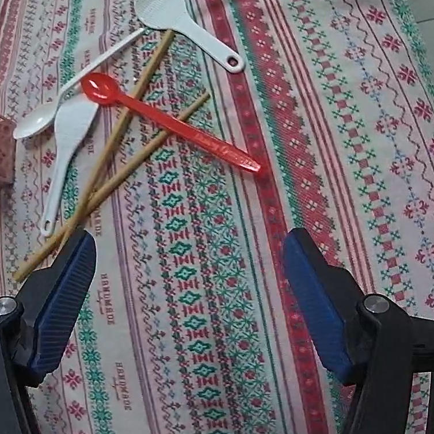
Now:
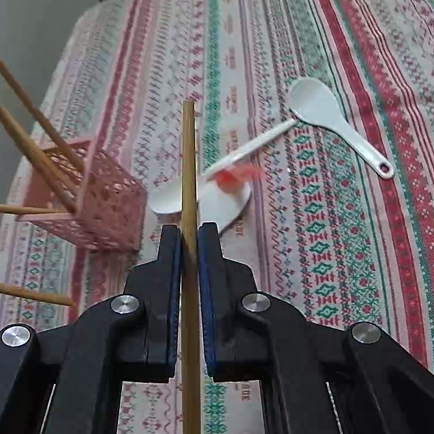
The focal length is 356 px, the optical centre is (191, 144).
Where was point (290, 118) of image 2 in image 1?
[138, 27]
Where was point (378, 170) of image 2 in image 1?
[226, 64]
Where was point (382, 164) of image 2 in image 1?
[230, 57]
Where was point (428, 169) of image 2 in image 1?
[286, 56]
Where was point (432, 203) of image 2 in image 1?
[291, 93]
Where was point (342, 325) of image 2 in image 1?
[193, 239]
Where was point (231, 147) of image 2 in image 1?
[83, 67]
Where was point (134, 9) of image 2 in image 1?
out of view
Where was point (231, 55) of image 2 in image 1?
out of view
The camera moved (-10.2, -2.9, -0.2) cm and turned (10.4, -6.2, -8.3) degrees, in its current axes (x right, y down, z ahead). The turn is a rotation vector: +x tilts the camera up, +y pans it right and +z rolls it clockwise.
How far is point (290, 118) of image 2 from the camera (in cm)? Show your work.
In image 1: (138, 27)
Lens distortion: too large to triangulate
Depth by eye ≈ 35.0 cm
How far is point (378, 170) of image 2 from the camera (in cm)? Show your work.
In image 1: (226, 64)
Lens distortion: too large to triangulate
Depth by eye ≈ 28.2 cm
